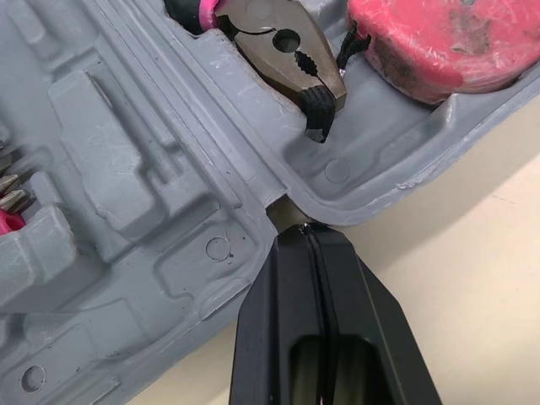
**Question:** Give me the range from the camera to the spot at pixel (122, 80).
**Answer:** Maybe 11.7 cm.

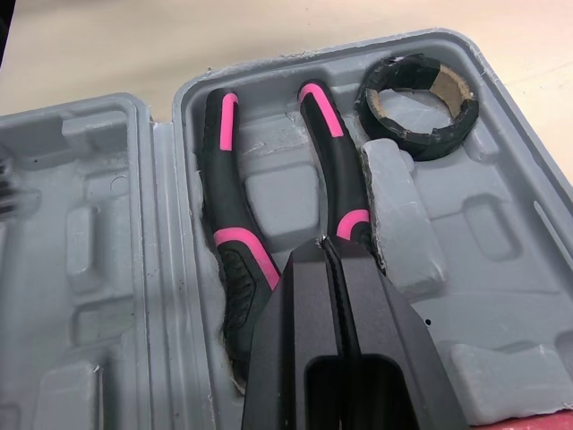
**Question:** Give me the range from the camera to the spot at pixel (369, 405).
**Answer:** Maybe 6.0 cm.

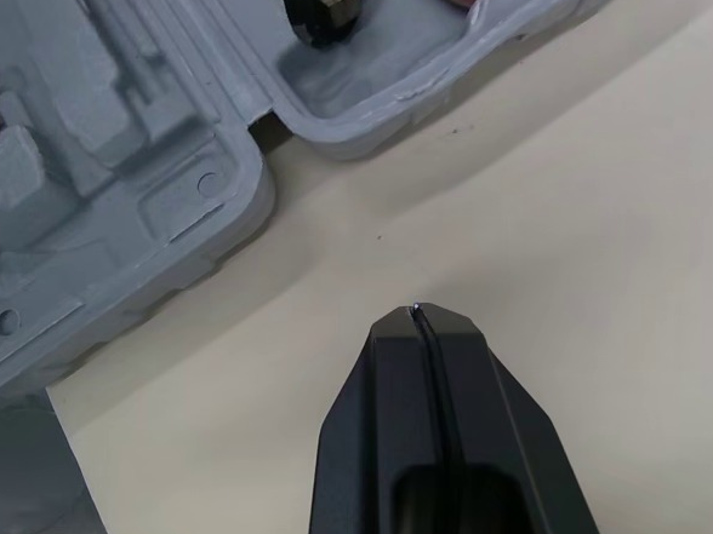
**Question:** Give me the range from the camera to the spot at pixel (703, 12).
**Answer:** Maybe 12.4 cm.

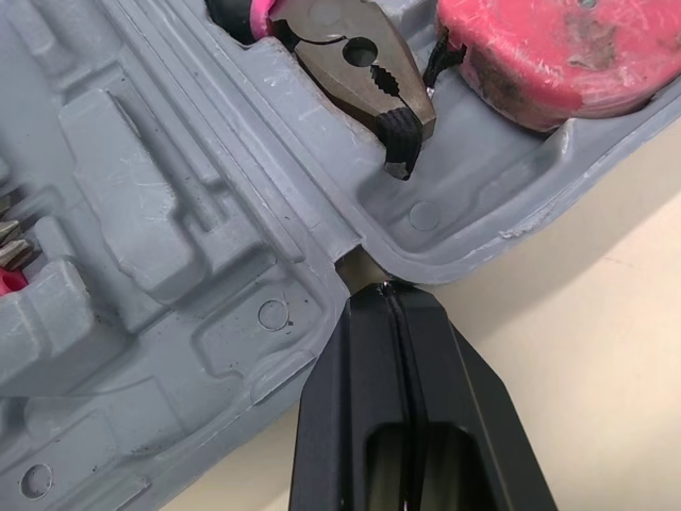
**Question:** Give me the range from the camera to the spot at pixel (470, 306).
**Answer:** Maybe 10.8 cm.

